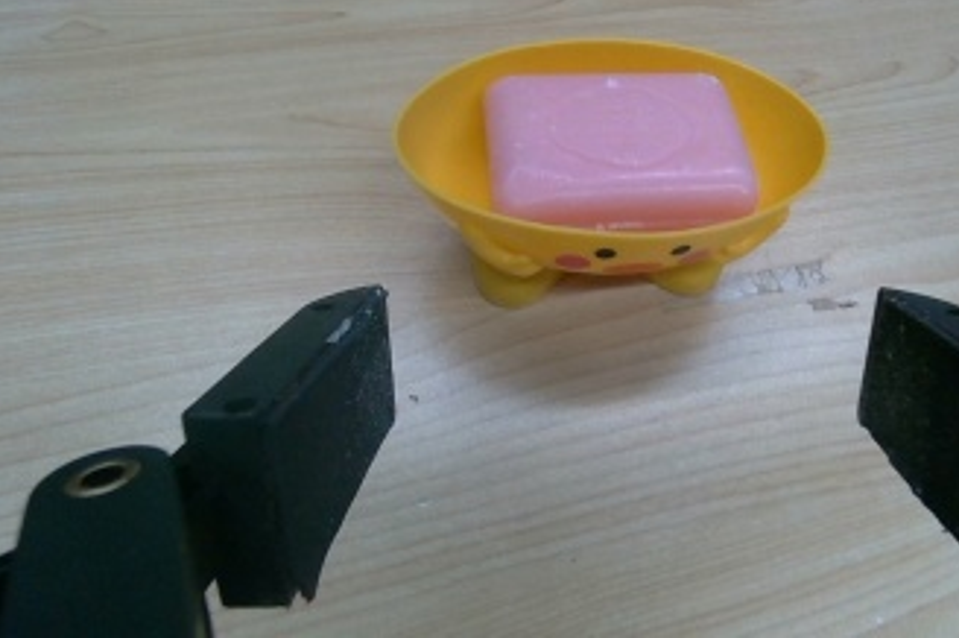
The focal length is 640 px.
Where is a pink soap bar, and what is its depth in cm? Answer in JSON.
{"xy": [615, 147], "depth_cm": 18.0}
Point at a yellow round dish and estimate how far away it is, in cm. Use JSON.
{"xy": [527, 250], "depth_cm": 17.2}
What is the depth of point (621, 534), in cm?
18.3
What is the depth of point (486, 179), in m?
0.195
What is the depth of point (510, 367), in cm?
20.3
